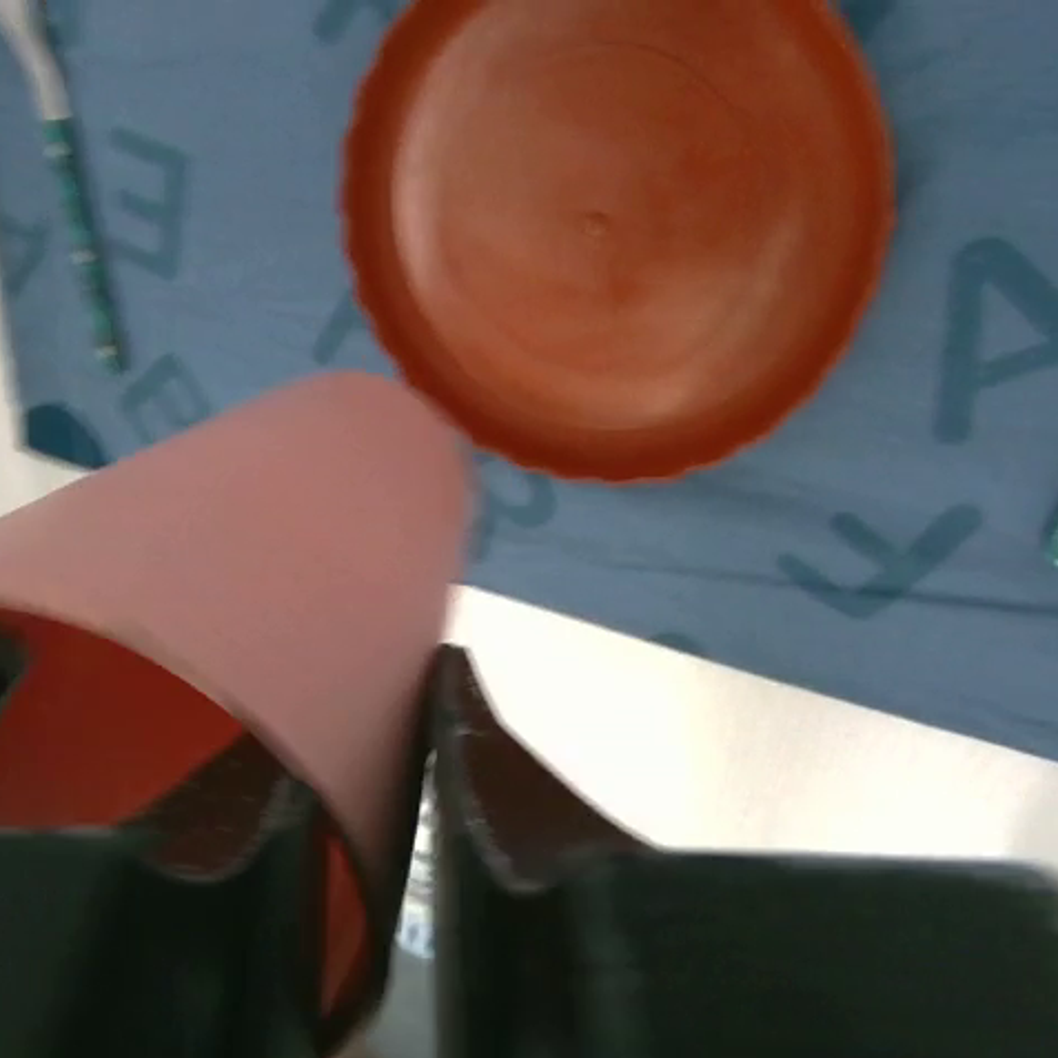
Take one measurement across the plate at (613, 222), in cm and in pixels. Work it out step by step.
Real size ≈ 17.5 cm
Opposite edges: (347, 241), (890, 241)
Apparent size = 890 − 347 = 543 px
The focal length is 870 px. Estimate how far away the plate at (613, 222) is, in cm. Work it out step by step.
Depth = focal length × real size / apparent size = 870 × 17.5 / 543 = 28.0 cm
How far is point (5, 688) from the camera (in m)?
0.130
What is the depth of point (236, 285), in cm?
37.5
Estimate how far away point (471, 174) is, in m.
0.299
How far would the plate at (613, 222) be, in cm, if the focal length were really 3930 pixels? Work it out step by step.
Depth = focal length × real size / apparent size = 3930 × 17.5 / 543 = 126.7 cm
